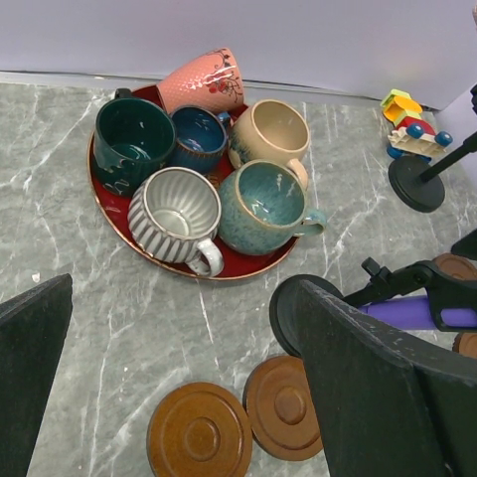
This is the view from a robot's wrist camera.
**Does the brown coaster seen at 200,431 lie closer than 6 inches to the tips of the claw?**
no

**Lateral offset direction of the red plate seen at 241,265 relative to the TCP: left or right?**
right

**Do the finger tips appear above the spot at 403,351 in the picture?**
yes

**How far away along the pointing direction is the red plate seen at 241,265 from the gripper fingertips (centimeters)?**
roughly 20.3 centimeters

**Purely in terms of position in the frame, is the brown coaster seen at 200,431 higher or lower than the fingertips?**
lower

